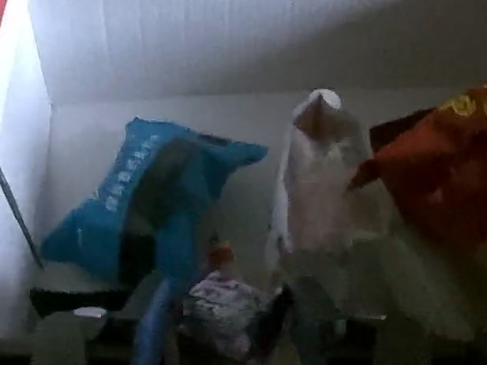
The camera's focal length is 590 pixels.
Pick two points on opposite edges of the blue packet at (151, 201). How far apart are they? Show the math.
Physical span ≈ 7.4 cm
Edge pixels: (106, 280), (194, 130)
Span in the image = √((194 − 106)² + (280 − 130)²) = 174 px
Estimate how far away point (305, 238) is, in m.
0.180
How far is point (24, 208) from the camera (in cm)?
22.8
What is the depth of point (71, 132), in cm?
29.6
